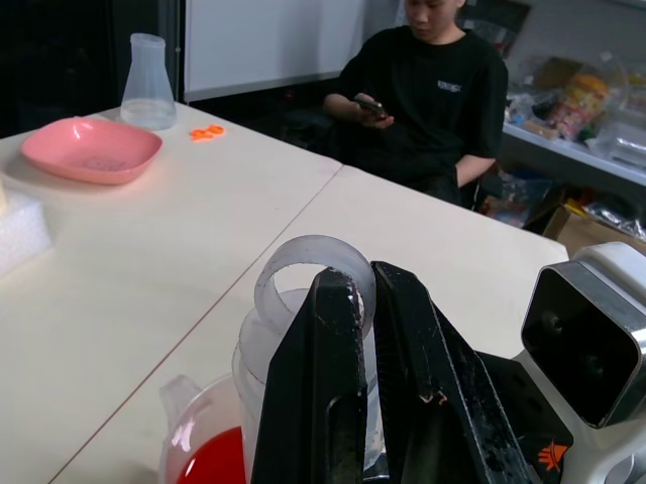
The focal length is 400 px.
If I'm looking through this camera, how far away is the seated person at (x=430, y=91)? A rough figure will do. 112 cm.
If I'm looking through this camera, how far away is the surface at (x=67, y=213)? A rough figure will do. 44 cm.
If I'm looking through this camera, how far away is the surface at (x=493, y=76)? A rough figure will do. 108 cm.
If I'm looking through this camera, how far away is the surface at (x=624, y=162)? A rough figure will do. 134 cm.
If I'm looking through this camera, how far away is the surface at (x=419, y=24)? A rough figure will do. 104 cm.
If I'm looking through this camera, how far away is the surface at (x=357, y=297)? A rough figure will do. 8 cm.
